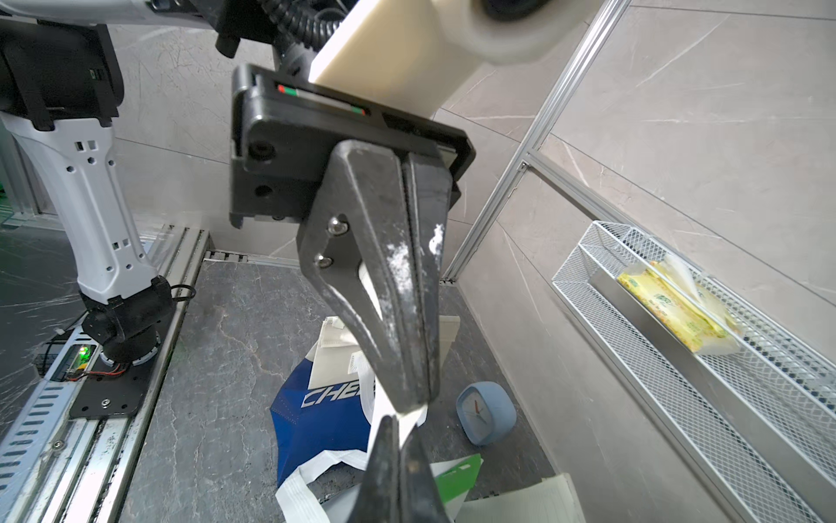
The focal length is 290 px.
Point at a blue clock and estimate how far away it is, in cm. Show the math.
Location: (486, 409)
Edges: (461, 423), (510, 399)
Span in the image = sqrt((510 - 461)^2 + (423 - 399)^2) = 55 px
Real span: about 10.6 cm
Distance = focal length * real span / span in the image = 290 * 10.6 / 55 = 55.9 cm
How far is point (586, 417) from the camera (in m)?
0.584
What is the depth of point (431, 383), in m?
0.085
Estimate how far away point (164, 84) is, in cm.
52.1
